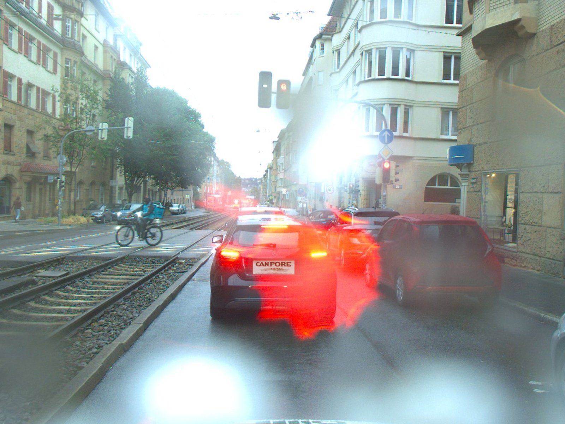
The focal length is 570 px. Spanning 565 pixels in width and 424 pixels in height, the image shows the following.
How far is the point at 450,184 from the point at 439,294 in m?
26.9

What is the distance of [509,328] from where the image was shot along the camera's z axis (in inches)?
301

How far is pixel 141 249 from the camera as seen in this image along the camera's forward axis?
18924 mm

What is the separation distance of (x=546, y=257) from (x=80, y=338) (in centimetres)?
1104

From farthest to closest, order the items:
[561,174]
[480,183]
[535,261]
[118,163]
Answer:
[118,163], [480,183], [535,261], [561,174]

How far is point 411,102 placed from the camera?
34369mm

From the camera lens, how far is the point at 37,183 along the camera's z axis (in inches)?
1646

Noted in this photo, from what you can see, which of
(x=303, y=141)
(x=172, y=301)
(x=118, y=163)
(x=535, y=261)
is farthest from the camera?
(x=303, y=141)

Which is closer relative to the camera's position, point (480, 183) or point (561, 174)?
point (561, 174)

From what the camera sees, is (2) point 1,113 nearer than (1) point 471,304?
No

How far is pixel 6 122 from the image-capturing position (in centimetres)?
3636

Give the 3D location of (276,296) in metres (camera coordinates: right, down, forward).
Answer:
(-0.08, 1.06, 7.52)

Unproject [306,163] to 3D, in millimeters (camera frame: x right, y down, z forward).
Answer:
(3086, -5886, 72539)

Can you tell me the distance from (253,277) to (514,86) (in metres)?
11.7

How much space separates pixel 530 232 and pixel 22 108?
35.0m

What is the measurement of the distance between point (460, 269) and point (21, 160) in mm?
36589

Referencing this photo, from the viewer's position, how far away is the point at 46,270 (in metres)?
13.8

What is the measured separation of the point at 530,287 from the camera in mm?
10978

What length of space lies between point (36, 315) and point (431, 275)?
20.0 ft

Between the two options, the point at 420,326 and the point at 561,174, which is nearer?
the point at 420,326

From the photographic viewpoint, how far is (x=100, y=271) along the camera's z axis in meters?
13.6

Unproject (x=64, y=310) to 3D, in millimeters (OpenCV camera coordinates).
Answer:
(-3466, 1483, 8985)

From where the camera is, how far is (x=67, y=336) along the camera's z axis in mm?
6810
